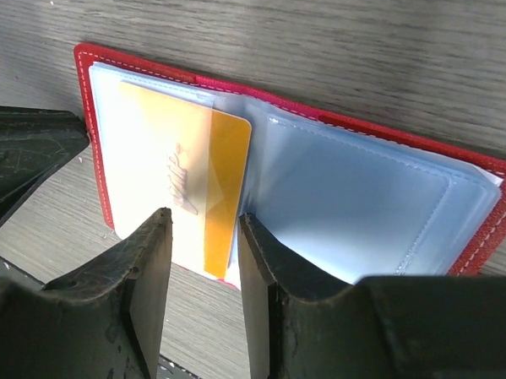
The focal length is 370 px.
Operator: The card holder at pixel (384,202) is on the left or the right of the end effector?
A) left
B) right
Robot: B)
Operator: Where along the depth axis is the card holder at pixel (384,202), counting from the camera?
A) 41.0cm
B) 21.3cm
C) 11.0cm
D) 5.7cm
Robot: C)
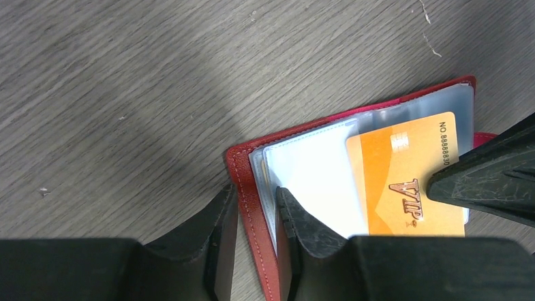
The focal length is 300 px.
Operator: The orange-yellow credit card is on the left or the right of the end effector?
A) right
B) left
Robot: A)
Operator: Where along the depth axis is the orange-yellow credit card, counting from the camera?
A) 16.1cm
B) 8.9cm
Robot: A)
